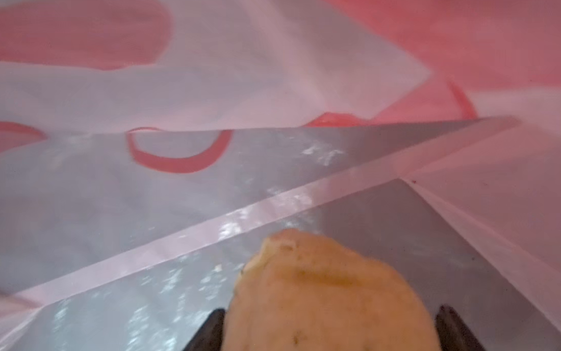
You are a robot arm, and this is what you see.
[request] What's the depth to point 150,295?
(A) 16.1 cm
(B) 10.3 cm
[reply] A
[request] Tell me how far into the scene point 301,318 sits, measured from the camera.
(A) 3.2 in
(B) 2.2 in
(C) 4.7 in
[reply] A
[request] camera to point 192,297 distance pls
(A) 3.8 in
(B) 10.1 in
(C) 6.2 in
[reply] C
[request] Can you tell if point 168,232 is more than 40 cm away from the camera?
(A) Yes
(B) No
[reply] B
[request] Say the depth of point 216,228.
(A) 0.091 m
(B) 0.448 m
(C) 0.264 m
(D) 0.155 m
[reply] D
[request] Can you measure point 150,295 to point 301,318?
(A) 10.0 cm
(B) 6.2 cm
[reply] A
